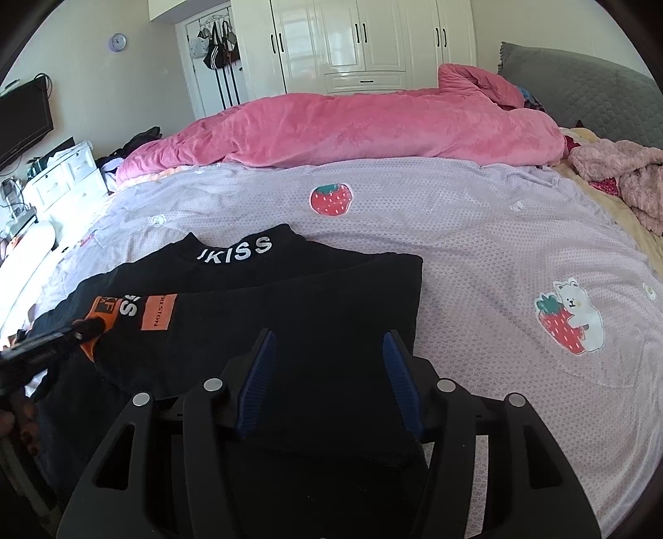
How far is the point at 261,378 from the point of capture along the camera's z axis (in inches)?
3.52

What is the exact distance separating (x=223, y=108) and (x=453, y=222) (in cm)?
349.2

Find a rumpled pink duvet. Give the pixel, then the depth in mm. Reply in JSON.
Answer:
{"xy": [352, 129], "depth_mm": 380}

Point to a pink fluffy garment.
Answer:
(622,174)

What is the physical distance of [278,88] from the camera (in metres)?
2.016

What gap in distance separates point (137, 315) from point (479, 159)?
573 mm

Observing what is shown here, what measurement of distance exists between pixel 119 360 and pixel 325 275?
217 millimetres

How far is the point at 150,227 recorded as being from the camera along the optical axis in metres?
0.367

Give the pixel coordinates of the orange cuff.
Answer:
(101, 312)

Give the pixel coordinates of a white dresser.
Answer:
(62,178)

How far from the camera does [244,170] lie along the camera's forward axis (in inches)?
18.68

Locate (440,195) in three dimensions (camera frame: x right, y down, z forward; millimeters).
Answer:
(151, -105, 312)

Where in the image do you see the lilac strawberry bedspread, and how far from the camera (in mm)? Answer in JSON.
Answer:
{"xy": [477, 249], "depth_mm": 235}

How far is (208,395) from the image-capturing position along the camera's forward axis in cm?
6.7

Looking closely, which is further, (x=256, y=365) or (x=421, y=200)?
(x=421, y=200)

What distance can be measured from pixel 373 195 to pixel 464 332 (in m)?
0.222

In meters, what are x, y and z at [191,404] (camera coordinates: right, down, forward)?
(-0.042, 0.040, 0.062)

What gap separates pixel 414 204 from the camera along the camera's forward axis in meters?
0.304

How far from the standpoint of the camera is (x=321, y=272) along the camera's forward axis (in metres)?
0.231

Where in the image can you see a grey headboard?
(580, 87)

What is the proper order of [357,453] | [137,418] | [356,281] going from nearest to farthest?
[137,418] → [357,453] → [356,281]

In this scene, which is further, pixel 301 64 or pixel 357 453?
pixel 301 64

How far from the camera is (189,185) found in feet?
1.528
